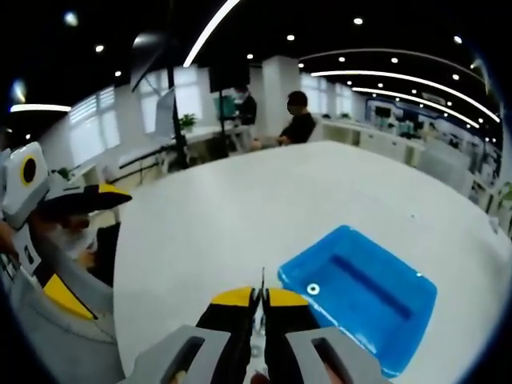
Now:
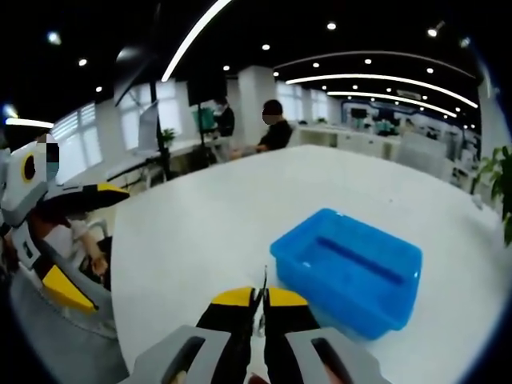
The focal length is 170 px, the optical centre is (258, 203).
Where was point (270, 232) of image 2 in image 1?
[281, 242]
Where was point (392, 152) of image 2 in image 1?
[414, 156]
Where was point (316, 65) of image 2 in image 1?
[342, 59]
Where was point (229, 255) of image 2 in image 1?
[235, 264]
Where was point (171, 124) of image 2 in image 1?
[192, 109]
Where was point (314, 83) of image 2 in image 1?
[339, 77]
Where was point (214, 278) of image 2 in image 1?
[217, 288]
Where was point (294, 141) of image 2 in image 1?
[317, 135]
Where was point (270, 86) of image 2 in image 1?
[294, 77]
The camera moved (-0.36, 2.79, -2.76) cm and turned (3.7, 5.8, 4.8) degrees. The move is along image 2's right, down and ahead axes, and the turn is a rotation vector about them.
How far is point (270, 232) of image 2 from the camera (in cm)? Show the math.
Match in image 1: (281, 242)
Lens distortion: small
With the camera's turn undone = (281, 242) rotated by (-3.7, -5.8, -4.8) degrees = (268, 252)
Disparity in y = 252 - 232 = 20 px
Pixels from centre = 252 - 203 = 49 px
Depth = (focal length * move down - pixels from centre * move ahead) / disparity = (170 * 2.79 - 49 * (-2.76)) / 20 = (474.3 - (-135.24)) / 20 = 609.54 / 20 = 30.5 cm
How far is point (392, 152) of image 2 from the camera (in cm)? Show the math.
Match in image 1: (414, 156)
Lens distortion: too large to triangulate
Depth by eye: about 222.4 cm
